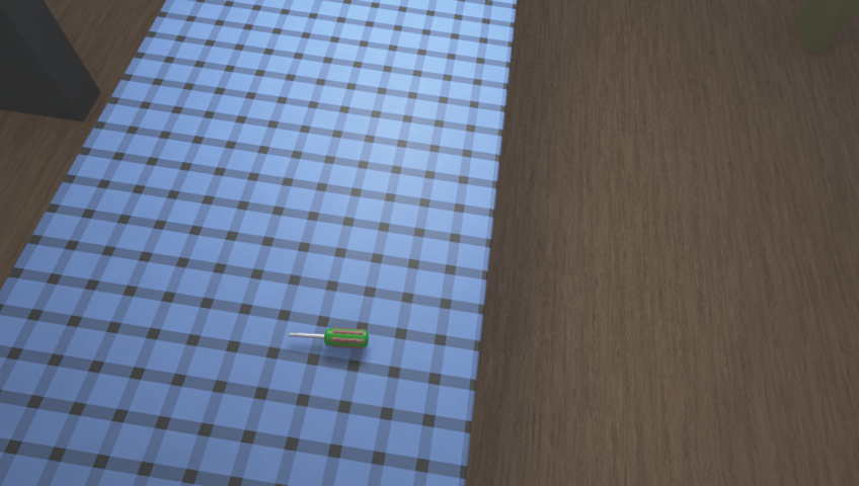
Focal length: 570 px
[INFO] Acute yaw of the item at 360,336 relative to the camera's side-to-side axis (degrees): 3
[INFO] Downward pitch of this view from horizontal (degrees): 61
